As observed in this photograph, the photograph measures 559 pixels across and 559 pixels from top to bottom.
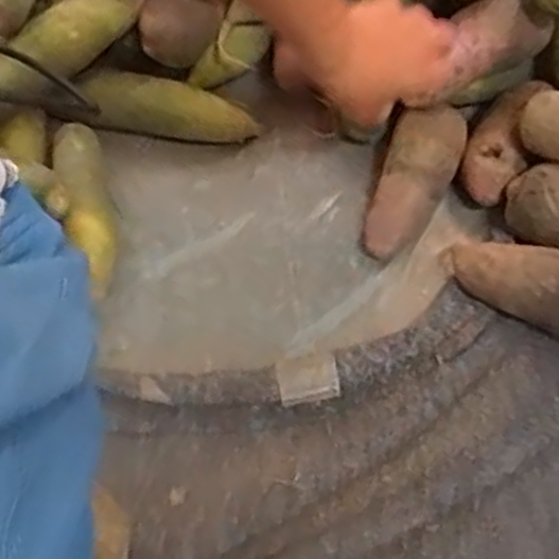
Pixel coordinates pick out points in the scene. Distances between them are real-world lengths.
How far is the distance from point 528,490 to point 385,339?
171 mm

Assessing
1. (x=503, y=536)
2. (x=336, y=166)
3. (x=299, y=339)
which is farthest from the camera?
(x=336, y=166)

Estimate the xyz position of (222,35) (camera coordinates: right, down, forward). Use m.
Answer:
(-0.054, -0.234, 0.766)

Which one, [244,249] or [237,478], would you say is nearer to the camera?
[237,478]

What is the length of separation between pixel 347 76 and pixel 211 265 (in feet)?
0.844

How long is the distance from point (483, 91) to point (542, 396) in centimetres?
31.2

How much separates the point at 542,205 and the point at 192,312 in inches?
12.66

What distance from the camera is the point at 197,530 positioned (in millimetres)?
617

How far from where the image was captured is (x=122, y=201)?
30.02 inches

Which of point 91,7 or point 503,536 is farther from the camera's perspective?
point 91,7

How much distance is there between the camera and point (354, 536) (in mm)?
595

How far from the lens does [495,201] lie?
28.86 inches

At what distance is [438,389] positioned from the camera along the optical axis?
2.169ft

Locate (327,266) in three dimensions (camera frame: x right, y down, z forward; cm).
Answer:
(4.5, -1.2, 73.8)

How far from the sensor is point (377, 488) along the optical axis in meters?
0.641

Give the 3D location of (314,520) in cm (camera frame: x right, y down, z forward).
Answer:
(2.8, 19.1, 62.6)

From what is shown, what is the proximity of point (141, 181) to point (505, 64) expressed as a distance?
37.0cm

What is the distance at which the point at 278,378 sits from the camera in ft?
2.201

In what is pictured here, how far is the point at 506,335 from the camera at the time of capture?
698 mm

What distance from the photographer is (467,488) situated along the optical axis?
62.0 centimetres

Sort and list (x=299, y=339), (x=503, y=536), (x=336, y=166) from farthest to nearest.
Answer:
(x=336, y=166)
(x=299, y=339)
(x=503, y=536)

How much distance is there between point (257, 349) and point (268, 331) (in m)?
0.021

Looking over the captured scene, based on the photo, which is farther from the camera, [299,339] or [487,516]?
[299,339]
